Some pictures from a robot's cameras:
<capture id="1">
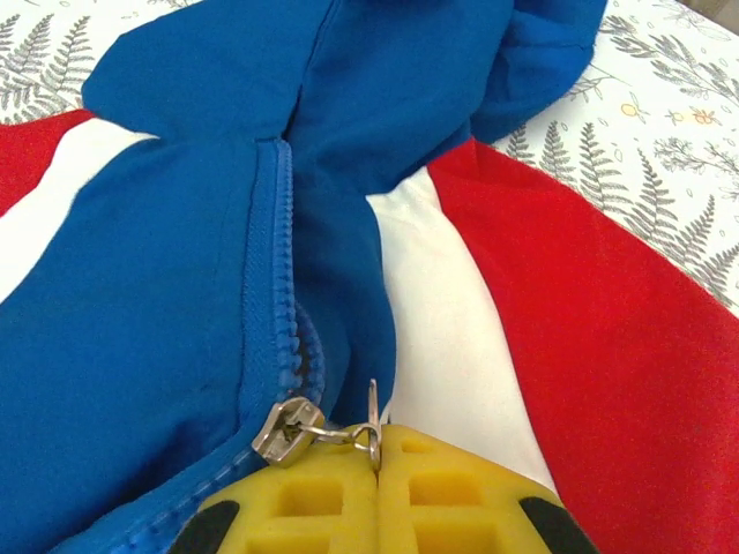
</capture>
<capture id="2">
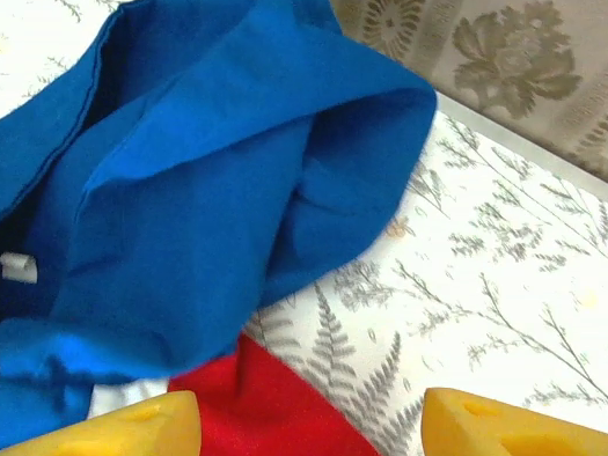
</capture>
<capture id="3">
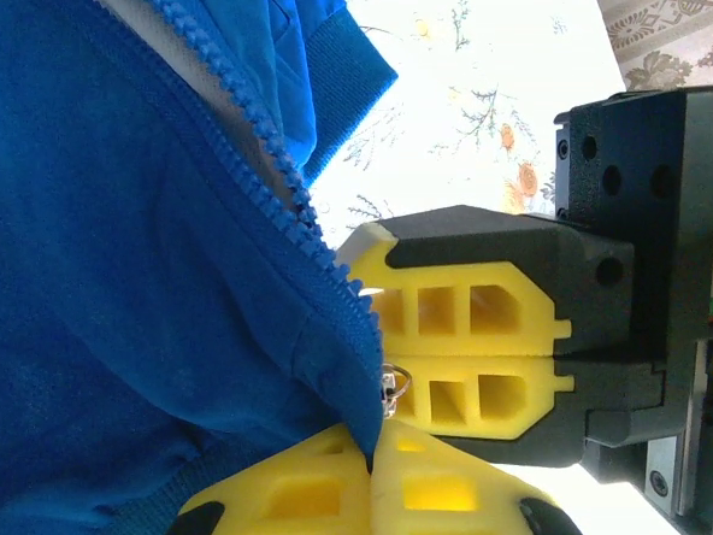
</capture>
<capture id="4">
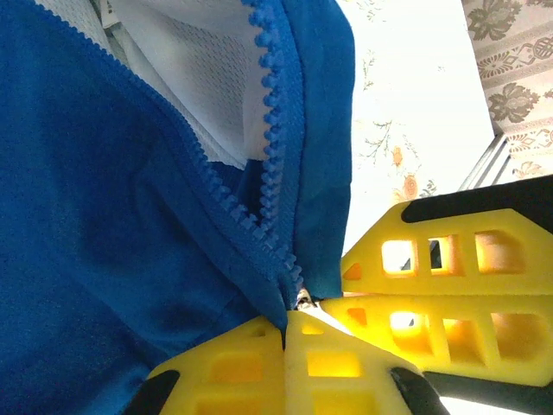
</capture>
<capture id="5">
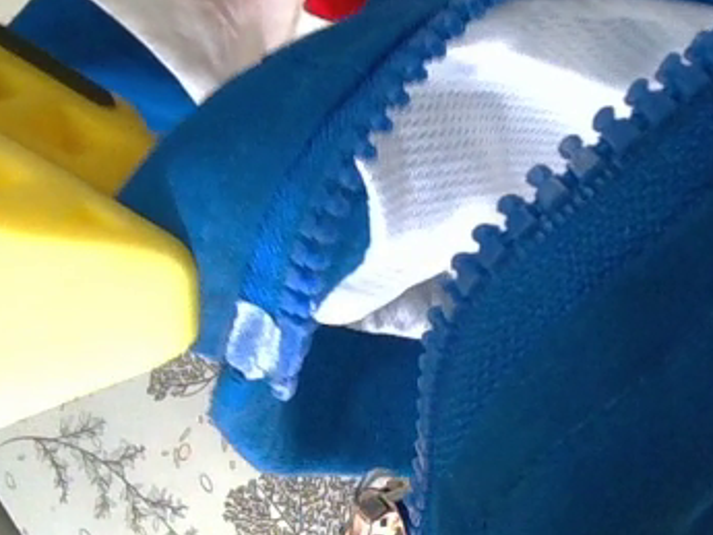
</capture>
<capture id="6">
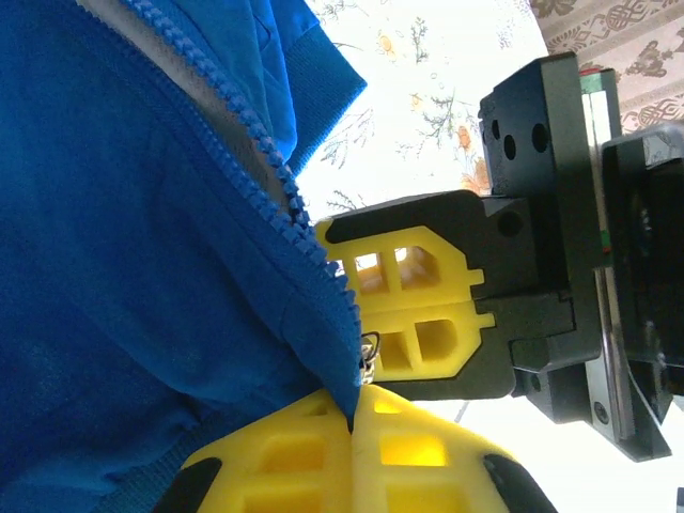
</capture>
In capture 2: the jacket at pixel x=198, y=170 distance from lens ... 18.1 cm
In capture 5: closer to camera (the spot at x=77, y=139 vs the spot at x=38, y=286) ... the spot at x=38, y=286
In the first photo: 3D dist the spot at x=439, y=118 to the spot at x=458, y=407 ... 11.7 cm
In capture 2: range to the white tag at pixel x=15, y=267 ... 18.0 cm
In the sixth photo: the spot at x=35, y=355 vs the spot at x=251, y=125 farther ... the spot at x=35, y=355
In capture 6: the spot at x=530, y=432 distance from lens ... 35.2 cm
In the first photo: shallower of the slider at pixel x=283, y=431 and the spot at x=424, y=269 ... the slider at pixel x=283, y=431
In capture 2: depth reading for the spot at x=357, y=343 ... 20.2 cm
